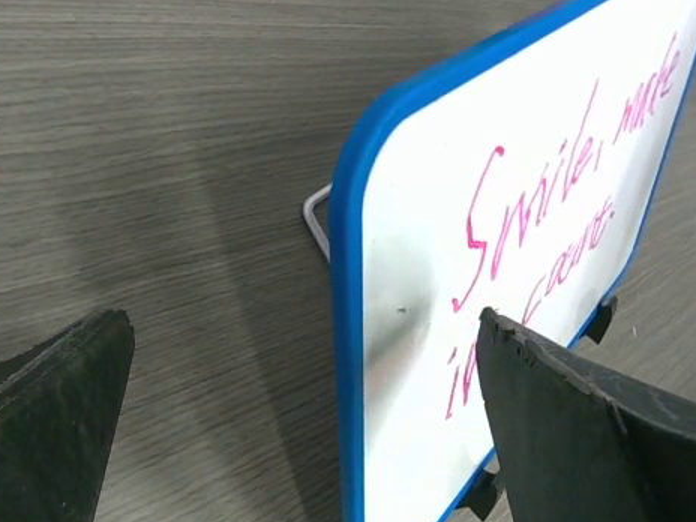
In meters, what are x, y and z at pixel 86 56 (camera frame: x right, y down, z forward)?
(-0.100, -0.078, 0.218)

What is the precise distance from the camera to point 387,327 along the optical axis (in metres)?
0.148

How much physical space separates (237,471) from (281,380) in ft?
0.132

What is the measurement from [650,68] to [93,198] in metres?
0.235

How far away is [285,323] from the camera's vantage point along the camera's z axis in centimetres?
25.4

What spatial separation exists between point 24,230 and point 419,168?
140mm

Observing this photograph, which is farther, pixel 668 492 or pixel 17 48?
pixel 17 48

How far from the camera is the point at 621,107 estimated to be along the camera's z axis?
0.242 meters

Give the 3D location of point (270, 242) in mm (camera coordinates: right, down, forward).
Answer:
(-34, -8, 257)

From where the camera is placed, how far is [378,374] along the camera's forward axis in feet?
0.508

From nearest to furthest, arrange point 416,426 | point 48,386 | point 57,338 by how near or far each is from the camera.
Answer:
point 48,386 → point 57,338 → point 416,426

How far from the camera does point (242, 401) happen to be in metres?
0.234

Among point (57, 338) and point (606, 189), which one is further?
point (606, 189)

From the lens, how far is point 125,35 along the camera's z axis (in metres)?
0.230

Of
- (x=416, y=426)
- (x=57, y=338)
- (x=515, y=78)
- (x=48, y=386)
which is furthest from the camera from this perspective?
(x=416, y=426)

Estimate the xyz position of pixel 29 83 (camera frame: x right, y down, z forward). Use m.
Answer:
(-0.114, -0.063, 0.202)

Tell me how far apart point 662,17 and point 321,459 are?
9.02 inches

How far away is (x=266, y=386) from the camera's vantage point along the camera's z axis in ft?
0.795

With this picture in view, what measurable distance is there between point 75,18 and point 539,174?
18.0cm

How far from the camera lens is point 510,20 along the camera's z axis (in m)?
0.427

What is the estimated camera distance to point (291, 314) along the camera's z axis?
0.257 meters

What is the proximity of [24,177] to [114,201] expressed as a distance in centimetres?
3.2

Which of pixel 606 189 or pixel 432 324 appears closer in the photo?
pixel 432 324
